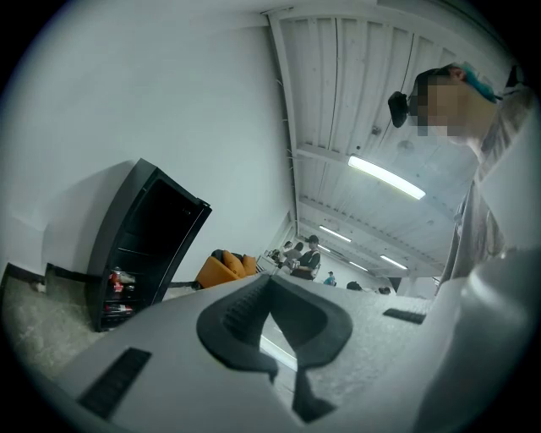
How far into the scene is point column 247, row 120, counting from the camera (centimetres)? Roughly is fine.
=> 113
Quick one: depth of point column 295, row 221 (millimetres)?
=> 4858
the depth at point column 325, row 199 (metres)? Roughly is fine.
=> 3.15
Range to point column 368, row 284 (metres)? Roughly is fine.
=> 4.39
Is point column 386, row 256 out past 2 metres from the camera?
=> Yes
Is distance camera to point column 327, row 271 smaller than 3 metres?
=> No
